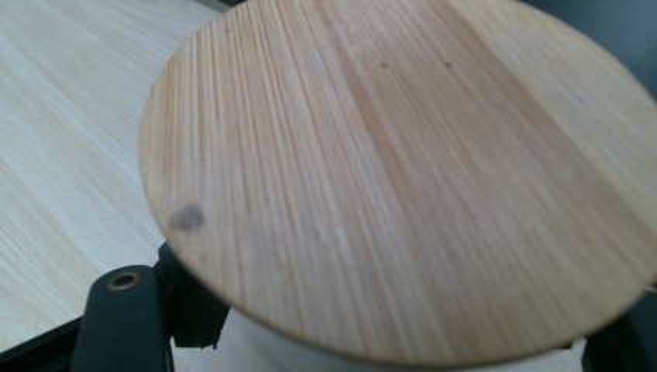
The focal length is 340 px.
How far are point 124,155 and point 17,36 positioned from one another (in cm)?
14.3

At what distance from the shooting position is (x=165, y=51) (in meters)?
0.204

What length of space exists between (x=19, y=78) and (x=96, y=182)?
0.337ft

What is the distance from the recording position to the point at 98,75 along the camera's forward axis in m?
0.193

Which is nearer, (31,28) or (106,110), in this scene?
(106,110)

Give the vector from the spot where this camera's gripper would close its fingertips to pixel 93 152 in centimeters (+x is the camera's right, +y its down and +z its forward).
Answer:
(-12.2, -2.5, 4.9)

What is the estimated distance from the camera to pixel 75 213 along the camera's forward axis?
143 mm

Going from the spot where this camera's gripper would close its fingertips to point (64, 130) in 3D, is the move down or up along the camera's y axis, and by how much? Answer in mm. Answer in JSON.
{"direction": "up", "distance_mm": 37}

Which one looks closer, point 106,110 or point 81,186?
point 81,186

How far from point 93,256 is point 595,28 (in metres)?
0.284

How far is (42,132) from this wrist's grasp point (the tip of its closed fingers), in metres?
0.167

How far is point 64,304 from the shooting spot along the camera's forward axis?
0.401ft

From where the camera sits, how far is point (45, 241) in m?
0.136

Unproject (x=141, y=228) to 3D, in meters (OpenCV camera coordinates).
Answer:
(-0.077, 0.017, 0.139)

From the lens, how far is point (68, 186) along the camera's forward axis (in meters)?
0.151

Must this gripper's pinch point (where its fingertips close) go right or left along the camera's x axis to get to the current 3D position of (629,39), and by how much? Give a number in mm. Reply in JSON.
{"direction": "right", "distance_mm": 162}

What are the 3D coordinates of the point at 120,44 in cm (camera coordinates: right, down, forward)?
(-13.0, -9.0, 21.0)

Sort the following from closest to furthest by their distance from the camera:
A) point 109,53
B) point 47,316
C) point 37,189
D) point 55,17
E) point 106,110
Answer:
1. point 47,316
2. point 37,189
3. point 106,110
4. point 109,53
5. point 55,17

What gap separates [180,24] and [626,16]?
0.277m

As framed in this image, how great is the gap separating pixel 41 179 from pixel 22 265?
0.142 feet

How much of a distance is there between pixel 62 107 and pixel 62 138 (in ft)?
0.078

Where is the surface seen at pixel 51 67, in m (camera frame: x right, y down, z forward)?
(-0.163, -0.071, 0.198)

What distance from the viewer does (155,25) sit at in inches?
8.68

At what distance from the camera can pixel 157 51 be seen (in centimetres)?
20.4

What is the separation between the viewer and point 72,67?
0.197 meters

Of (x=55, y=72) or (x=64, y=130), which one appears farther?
(x=55, y=72)

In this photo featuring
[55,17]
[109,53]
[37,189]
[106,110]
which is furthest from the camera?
[55,17]
